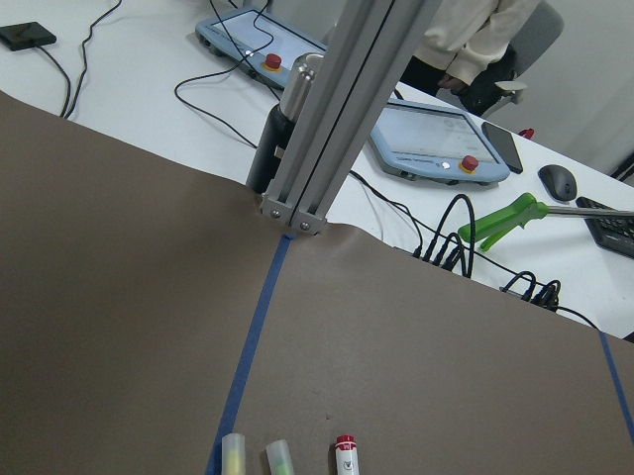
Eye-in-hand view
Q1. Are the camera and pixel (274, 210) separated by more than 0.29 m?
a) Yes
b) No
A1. a

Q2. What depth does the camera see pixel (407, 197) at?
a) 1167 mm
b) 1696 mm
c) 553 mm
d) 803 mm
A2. d

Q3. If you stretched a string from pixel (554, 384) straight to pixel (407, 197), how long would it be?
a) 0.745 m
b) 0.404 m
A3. b

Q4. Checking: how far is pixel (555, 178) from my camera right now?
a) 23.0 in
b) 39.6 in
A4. b

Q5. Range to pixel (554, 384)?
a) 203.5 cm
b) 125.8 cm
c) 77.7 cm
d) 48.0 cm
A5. d

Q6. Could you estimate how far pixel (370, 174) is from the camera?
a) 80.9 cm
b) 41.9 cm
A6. a

